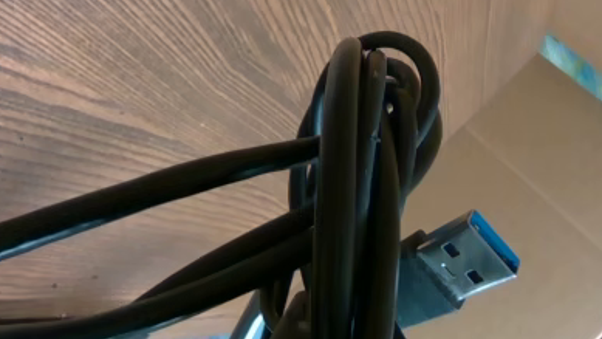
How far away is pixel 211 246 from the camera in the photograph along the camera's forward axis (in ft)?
1.96

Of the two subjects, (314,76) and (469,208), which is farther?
(469,208)

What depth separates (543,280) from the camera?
85.5cm

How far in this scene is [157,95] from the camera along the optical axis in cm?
35.8

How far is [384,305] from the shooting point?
7.5 cm

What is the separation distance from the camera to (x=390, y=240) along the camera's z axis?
0.08 metres

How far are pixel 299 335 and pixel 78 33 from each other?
258 millimetres

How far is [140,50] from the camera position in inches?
12.49

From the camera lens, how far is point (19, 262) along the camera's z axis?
0.40 metres

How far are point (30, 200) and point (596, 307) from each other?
852mm

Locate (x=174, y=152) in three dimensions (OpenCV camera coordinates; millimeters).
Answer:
(-102, -14, 420)

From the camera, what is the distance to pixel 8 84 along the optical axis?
279 mm

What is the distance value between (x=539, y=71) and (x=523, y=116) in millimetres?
99

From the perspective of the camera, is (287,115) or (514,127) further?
(514,127)

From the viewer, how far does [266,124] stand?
1.576 ft

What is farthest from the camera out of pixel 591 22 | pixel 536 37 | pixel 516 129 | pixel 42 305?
pixel 516 129

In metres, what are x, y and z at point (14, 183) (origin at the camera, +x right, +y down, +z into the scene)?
(-0.179, 0.008, 0.334)

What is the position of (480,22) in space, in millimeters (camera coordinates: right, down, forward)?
(239, -196, 640)

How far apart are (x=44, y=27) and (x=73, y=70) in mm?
36

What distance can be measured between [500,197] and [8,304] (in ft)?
2.54

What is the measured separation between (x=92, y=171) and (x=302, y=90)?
0.20 metres

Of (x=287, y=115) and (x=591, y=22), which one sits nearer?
(x=287, y=115)

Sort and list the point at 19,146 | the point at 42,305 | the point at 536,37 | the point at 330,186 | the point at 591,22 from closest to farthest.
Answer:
1. the point at 330,186
2. the point at 19,146
3. the point at 42,305
4. the point at 591,22
5. the point at 536,37
